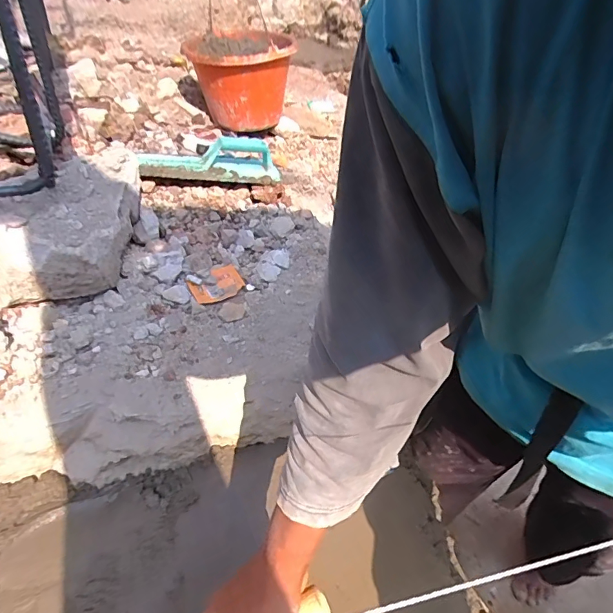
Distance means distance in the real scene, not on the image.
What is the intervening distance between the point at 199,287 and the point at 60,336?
7.69 inches

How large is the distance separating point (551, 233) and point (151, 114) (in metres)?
0.904

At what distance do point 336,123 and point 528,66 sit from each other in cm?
113.0

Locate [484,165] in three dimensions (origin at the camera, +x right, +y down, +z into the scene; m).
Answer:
(0.077, -0.061, 0.192)

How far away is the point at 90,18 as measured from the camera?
1.744 m

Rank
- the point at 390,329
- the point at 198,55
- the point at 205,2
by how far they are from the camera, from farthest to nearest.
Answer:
the point at 205,2, the point at 198,55, the point at 390,329

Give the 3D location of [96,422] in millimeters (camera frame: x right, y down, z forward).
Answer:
(-254, 140, 536)

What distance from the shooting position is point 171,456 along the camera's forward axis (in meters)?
0.567

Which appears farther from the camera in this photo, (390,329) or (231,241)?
(231,241)

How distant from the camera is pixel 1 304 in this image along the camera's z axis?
55.4cm

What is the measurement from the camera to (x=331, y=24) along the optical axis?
2353 millimetres

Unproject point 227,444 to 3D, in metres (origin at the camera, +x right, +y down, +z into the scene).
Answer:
(-0.106, 0.185, 0.592)

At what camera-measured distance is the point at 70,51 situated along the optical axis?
0.982m

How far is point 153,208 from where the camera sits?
0.749 metres

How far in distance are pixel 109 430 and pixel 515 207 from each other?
1.692 ft

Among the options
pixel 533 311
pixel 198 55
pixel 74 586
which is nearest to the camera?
pixel 533 311

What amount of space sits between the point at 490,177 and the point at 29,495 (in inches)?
23.13

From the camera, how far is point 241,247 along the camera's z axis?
0.744 m

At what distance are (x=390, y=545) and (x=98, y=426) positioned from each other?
15.01 inches

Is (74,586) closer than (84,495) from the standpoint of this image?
Yes

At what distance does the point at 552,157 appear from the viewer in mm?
177

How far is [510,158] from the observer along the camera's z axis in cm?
18.5
